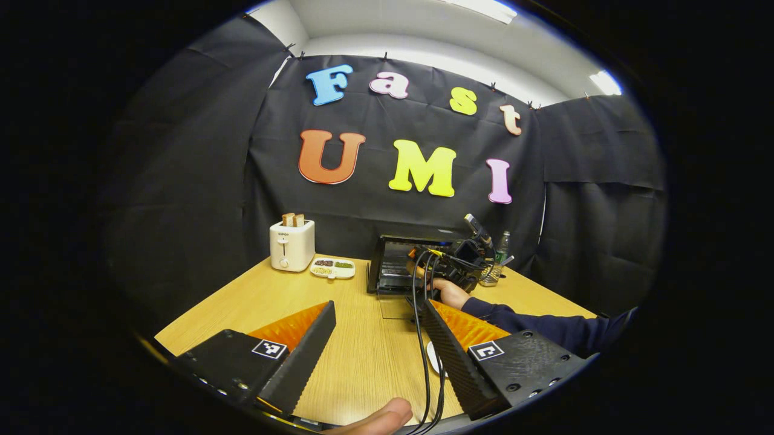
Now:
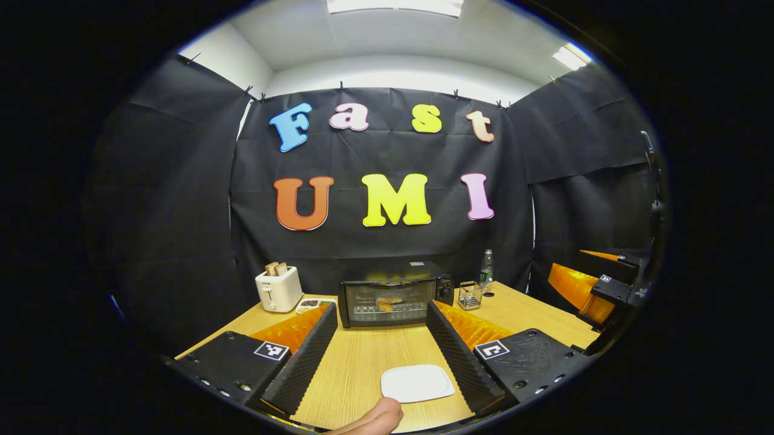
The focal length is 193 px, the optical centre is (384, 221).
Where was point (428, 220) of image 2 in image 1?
[451, 193]
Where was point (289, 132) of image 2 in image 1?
[325, 87]
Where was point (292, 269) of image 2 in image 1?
[310, 223]
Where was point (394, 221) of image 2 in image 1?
[420, 188]
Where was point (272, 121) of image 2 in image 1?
[309, 76]
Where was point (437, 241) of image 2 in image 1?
[456, 216]
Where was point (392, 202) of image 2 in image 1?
[420, 169]
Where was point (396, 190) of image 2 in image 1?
[426, 159]
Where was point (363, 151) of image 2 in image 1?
[399, 118]
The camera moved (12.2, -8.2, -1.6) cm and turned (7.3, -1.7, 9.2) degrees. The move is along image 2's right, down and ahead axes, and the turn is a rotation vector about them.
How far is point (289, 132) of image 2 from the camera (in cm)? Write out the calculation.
Same point in image 1: (325, 87)
Lens distortion: too large to triangulate
Depth: about 86.1 cm
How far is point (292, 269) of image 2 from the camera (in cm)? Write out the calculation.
Same point in image 1: (310, 223)
Lens distortion: too large to triangulate
Depth: about 67.6 cm
